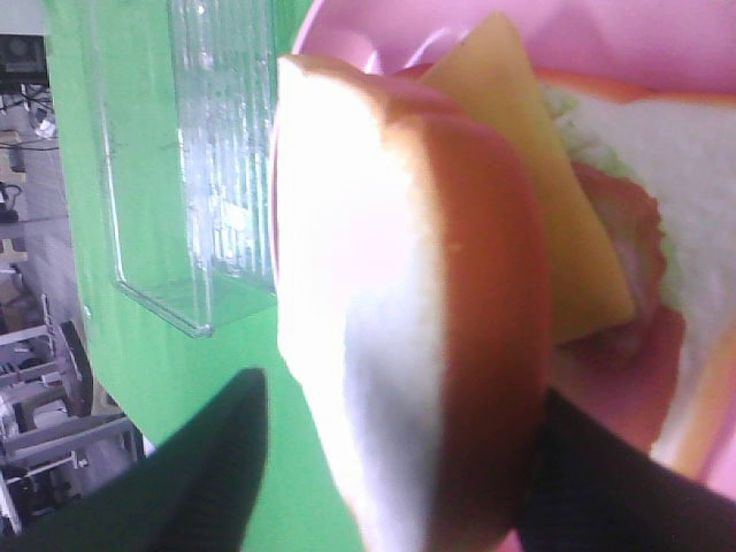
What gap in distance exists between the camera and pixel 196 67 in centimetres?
33.2

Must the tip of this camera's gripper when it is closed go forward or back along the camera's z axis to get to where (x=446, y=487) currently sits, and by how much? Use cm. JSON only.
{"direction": "back", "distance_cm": 3.0}

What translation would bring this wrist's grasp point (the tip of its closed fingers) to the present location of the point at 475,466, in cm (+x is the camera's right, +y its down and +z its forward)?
(1.6, 0.1, -3.1)

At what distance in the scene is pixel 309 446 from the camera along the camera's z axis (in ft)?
1.003

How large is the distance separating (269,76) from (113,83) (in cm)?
15.6

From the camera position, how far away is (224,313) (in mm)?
275

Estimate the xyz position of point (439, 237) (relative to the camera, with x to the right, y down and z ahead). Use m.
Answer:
(0.011, -0.003, 0.088)

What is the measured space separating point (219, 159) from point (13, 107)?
506.4 cm

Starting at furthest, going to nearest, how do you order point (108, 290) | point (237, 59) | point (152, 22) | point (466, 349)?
point (108, 290)
point (152, 22)
point (237, 59)
point (466, 349)

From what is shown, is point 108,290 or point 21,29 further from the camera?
point 21,29

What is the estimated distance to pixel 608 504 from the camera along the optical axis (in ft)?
0.228

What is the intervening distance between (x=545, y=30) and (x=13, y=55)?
339.3cm

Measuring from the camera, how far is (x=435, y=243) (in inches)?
3.50

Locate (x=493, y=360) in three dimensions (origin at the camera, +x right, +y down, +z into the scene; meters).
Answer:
(0.019, 0.016, 0.087)

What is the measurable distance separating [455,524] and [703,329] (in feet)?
0.226

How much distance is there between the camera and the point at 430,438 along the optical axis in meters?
0.090

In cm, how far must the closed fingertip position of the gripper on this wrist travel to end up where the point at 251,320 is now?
22.5

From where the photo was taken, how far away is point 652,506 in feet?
0.223

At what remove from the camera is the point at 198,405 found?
1.386 feet

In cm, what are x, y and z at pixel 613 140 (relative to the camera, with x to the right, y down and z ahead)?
(5.4, -2.5, 12.8)

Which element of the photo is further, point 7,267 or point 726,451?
point 7,267

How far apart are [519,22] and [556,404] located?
111 mm

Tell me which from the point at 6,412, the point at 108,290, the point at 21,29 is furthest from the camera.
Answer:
the point at 6,412

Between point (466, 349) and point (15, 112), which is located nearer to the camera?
point (466, 349)

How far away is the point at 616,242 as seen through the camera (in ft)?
0.398

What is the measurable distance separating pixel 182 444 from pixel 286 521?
11.24 inches

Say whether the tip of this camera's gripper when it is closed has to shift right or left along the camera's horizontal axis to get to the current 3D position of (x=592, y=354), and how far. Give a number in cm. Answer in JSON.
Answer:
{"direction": "right", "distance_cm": 4.9}
